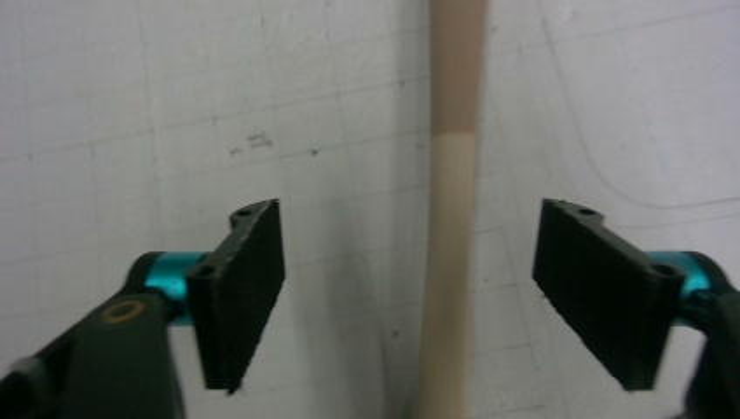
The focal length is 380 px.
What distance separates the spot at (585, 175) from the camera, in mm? Somewhere near 130 mm.
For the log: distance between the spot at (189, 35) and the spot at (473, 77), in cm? Somewhere around 10.8 cm.
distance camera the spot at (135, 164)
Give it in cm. Approximately 13.9 cm.
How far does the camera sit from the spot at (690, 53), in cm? Somewhere near 13.3 cm.
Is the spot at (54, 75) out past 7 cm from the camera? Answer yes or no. Yes
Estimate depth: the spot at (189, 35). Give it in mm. Somewhere near 145 mm.
